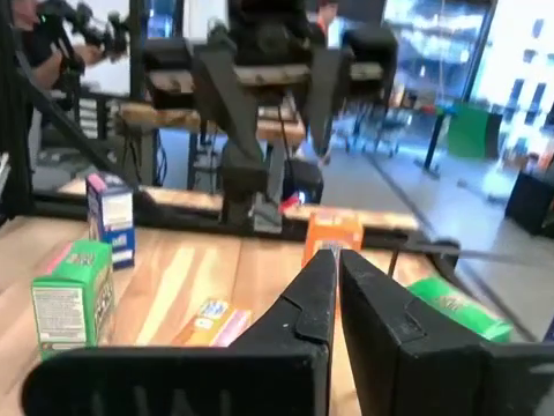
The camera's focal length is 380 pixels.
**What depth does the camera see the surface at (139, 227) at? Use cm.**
approximately 69.2 centimetres

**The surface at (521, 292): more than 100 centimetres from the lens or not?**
yep

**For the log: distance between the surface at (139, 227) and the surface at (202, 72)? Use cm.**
approximately 49.7 centimetres

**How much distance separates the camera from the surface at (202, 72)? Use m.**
approximately 0.251 metres

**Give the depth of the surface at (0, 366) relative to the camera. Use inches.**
approximately 15.3 inches

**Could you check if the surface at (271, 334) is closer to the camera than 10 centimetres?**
yep

